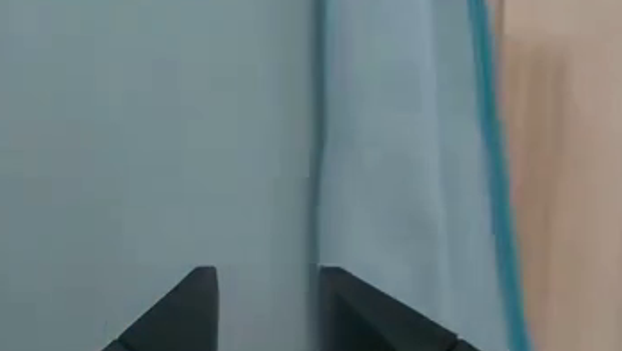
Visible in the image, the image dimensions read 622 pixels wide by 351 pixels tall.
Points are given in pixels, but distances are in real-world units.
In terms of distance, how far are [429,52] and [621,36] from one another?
2.56 inches

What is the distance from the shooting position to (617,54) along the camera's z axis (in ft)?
0.642

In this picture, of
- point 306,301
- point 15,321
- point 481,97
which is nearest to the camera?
point 15,321

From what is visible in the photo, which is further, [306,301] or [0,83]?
[306,301]

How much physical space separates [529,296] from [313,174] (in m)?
0.075

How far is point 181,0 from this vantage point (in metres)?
0.150

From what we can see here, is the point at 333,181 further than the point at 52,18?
Yes

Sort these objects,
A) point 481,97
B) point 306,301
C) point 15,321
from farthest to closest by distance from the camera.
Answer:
1. point 481,97
2. point 306,301
3. point 15,321

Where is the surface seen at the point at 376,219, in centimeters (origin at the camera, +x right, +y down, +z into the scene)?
(1.7, 1.2, 16.6)

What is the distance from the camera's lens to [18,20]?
0.446 feet

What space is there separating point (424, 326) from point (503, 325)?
10.7cm

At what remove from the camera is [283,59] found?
0.159m

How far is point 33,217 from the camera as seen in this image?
135 millimetres

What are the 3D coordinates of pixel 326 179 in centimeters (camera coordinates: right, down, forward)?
(0.3, 0.1, 16.2)

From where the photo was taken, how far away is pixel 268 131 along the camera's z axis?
0.157 metres

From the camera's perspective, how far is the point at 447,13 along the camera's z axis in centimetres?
17.7

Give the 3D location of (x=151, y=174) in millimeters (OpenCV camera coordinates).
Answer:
(-41, 0, 146)

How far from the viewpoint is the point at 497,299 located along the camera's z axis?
0.178m

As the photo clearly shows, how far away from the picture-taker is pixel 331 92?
0.164 meters

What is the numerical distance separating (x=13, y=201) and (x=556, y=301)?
0.157m

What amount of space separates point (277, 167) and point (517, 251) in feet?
0.250

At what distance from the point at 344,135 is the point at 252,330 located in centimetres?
5.8
